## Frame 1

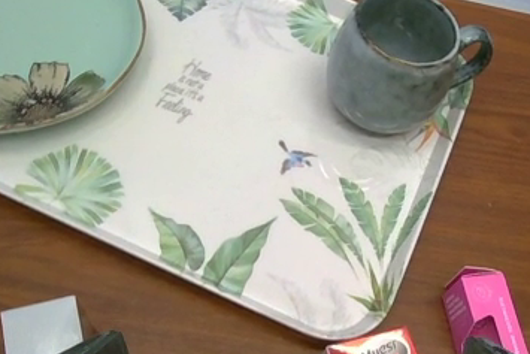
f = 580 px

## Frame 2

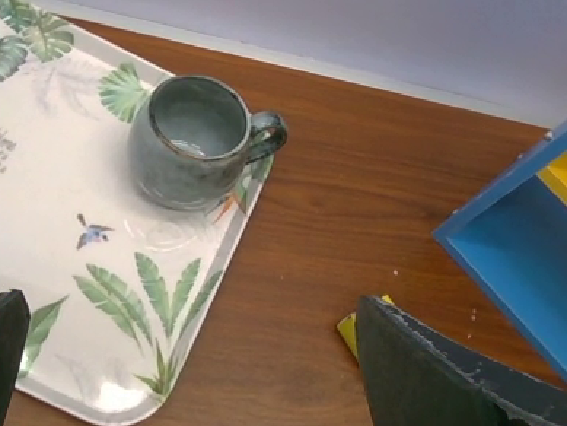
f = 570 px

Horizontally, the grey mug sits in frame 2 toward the left.
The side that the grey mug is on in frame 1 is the right.
